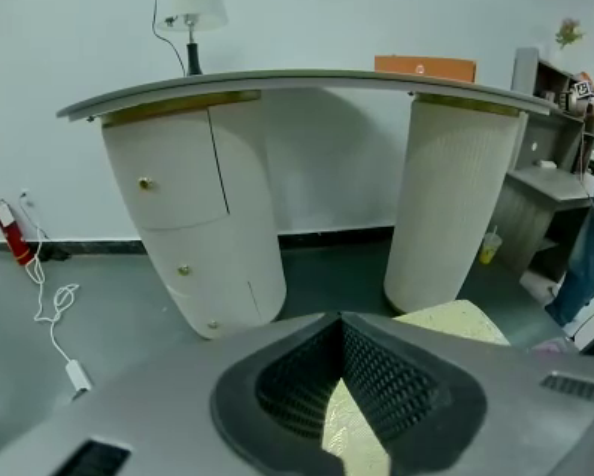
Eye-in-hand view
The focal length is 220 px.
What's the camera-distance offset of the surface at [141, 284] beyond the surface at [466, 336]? about 73.8 cm
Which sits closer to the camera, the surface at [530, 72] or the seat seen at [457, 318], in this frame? the seat seen at [457, 318]
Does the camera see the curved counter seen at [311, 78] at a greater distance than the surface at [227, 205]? no
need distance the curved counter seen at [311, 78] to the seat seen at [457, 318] about 42.7 cm
